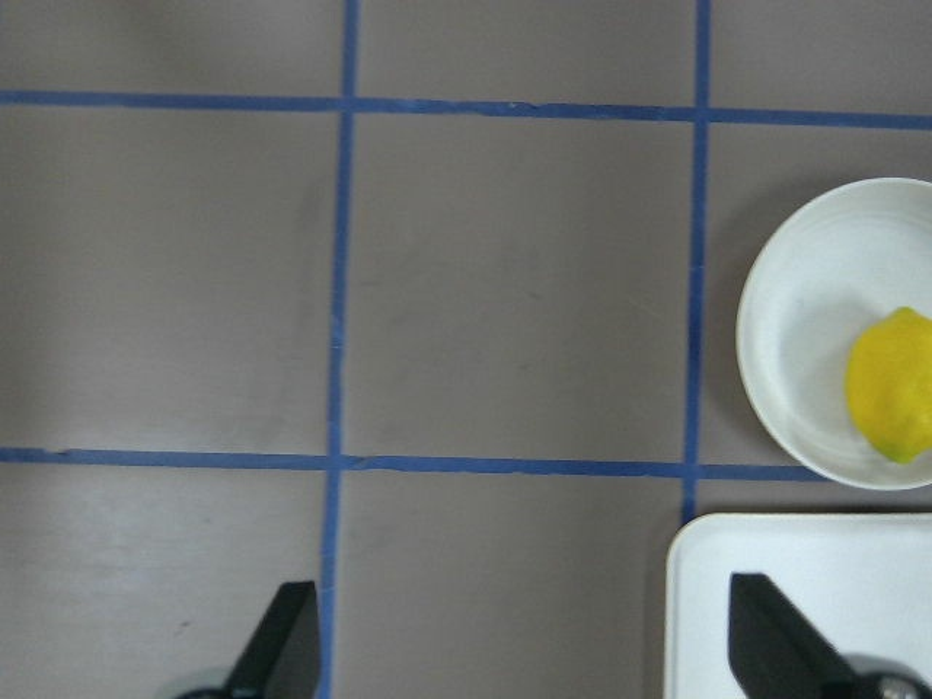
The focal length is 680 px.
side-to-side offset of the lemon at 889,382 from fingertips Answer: right 0.236 meters
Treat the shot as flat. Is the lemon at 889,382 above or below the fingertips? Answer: above
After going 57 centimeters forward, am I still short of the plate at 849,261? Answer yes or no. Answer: no
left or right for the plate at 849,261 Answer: right
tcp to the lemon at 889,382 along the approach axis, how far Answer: 0.246 meters
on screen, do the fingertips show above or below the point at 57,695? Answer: above
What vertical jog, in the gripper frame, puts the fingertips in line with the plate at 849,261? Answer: up 0.087 meters
